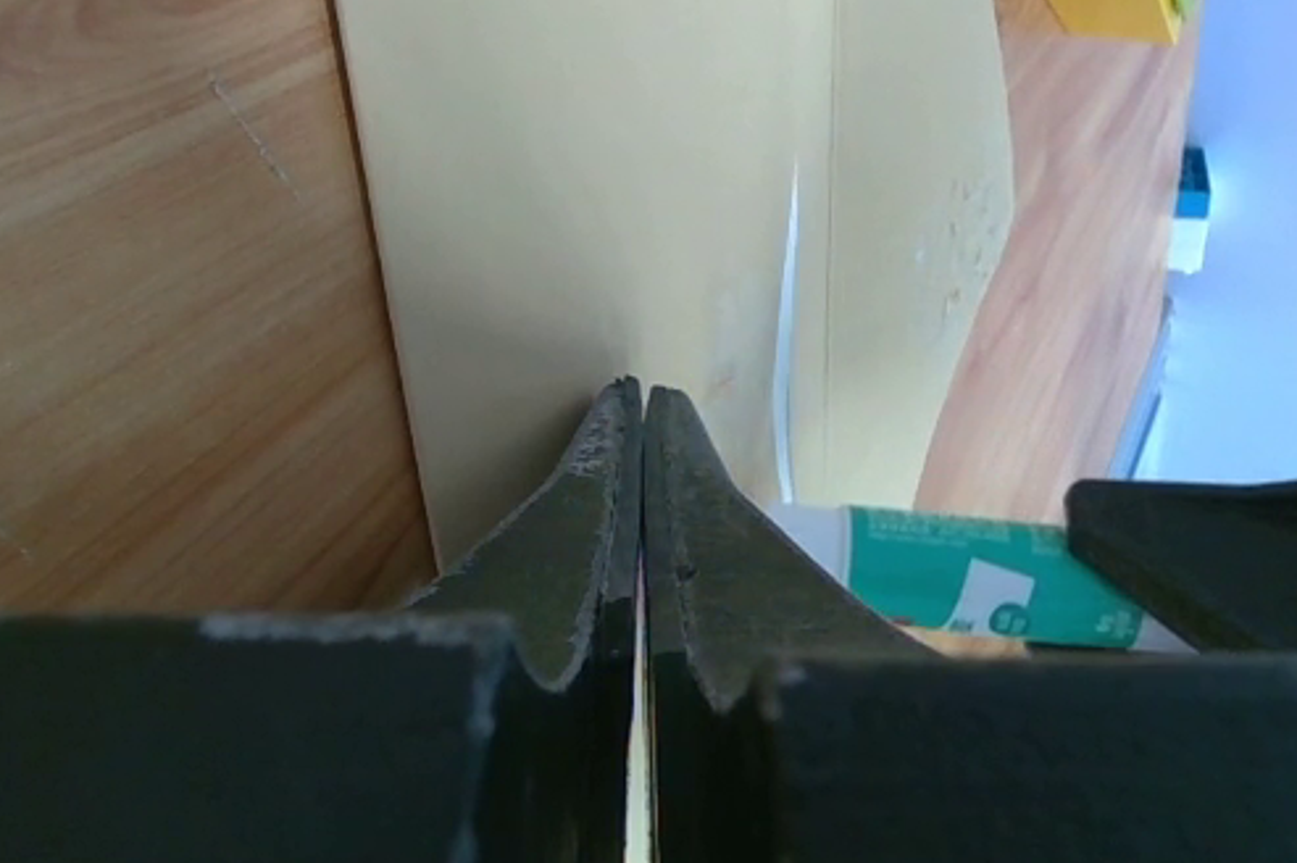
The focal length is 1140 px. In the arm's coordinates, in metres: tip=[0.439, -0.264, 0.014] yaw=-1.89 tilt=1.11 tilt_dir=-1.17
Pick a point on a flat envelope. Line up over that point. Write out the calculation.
Flat envelope: pixel (566, 32)
Going straight down, the gripper lands at: (600, 401)
Offset right in the picture ≈ -0.011 m
Offset up in the picture ≈ 0.049 m
Picture right, in the arm's axes = (cos(yaw), sin(yaw)) = (cos(-1.89), sin(-1.89)) = (-0.314, -0.949)
Picture up, in the arm's axes = (-sin(yaw), cos(yaw)) = (0.949, -0.314)
Move = offset right × picture right + offset up × picture up = -0.011 × (-0.314, -0.949) + 0.049 × (0.949, -0.314) = (0.050, -0.005) m
Target = tip + move = (0.439, -0.264) + (0.050, -0.005) = (0.489, -0.269) m
Distance to move = √(0.050² + (-0.005)²) = 0.050 m
Lined up already (within 0.02 m)? 0.050 ≥ 0.02, so no
